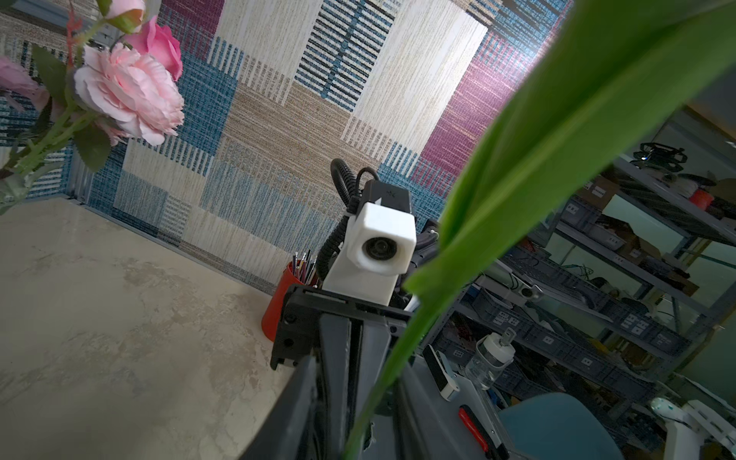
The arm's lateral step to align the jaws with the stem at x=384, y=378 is 1.0cm to the right.
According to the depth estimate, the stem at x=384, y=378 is 8.7cm from the camera.
